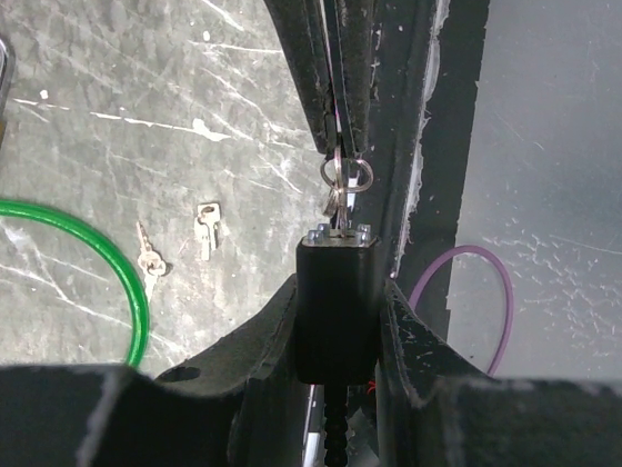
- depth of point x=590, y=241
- approximately 0.487m
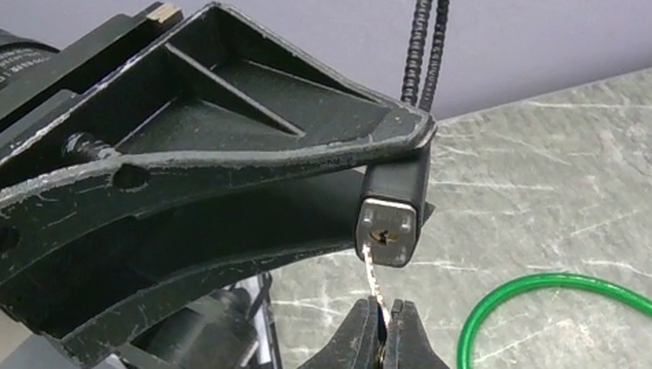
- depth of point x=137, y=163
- approximately 0.159m
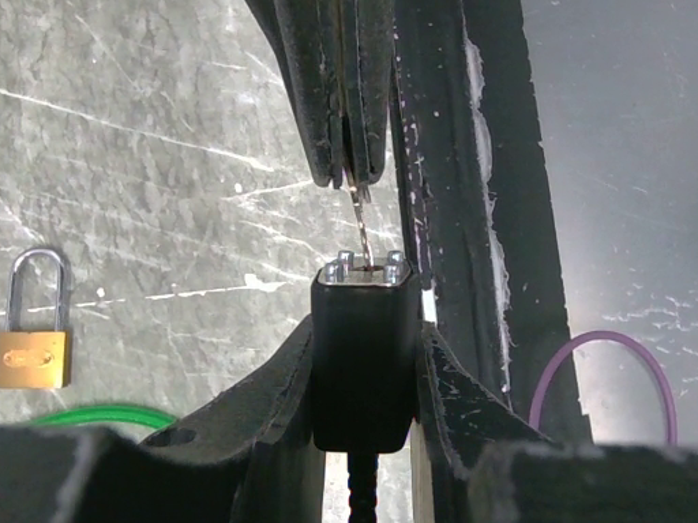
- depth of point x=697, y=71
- approximately 0.488m
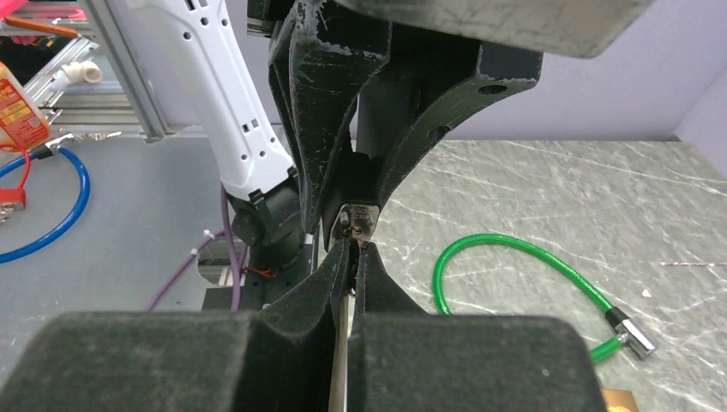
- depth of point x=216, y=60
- approximately 0.309m
